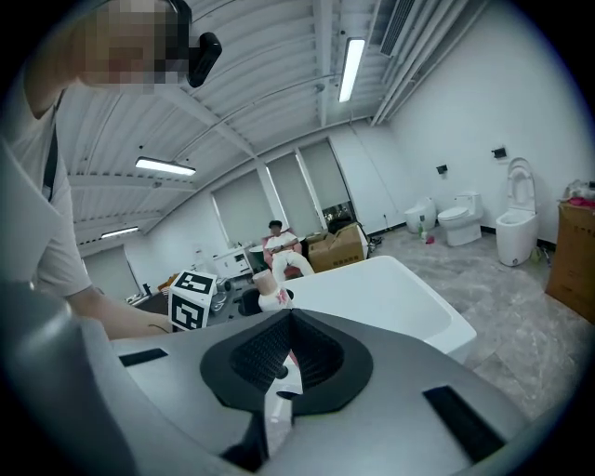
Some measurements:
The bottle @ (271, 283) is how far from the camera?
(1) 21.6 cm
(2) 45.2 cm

(1) 21.6 cm

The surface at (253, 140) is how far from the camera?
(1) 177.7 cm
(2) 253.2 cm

(2) 253.2 cm

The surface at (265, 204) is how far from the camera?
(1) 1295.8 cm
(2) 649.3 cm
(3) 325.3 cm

(3) 325.3 cm

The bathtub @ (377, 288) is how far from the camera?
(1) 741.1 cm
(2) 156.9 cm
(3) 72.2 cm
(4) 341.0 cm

(3) 72.2 cm

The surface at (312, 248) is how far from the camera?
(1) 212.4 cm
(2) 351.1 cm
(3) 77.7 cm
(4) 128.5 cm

(1) 212.4 cm

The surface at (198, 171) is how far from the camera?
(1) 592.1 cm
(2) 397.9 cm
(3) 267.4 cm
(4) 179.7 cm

(3) 267.4 cm

